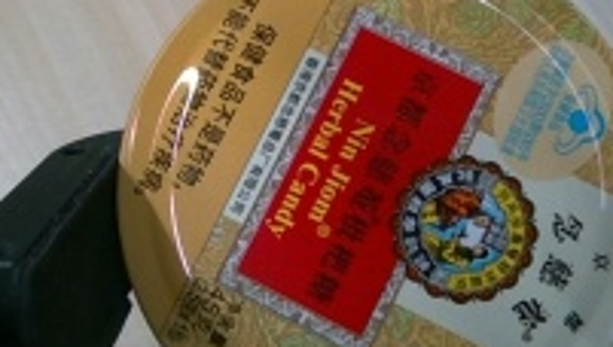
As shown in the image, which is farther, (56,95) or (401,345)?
(56,95)

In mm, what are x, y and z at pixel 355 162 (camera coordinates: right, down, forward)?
(6, -1, 82)

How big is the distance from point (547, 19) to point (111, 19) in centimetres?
19.8

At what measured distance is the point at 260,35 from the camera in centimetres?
8.3

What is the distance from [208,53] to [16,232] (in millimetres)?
31

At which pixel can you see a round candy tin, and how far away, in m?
(391,199), 0.081 m

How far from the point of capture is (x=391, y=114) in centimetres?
8.2

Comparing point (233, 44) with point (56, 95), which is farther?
point (56, 95)

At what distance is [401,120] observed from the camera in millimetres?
82

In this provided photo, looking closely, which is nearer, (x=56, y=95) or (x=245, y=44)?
(x=245, y=44)

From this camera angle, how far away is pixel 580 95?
0.08 m

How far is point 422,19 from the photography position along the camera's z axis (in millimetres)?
82

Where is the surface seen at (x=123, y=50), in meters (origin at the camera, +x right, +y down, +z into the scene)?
(-0.068, -0.046, 0.243)

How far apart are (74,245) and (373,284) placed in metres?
0.04

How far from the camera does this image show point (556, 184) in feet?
0.27

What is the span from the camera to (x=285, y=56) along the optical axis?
3.25 inches

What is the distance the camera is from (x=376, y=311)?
0.265 feet
